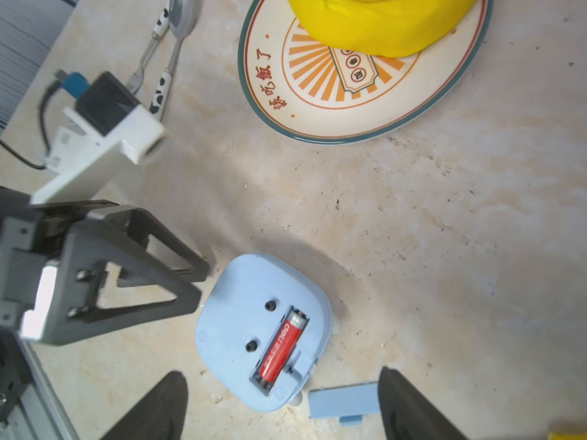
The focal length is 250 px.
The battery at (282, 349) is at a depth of 0.16 m.
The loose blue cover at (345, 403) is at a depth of 0.18 m.
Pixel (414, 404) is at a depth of 0.07 m.
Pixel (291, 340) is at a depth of 0.16 m.
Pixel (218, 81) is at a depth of 0.27 m.
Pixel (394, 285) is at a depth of 0.19 m.
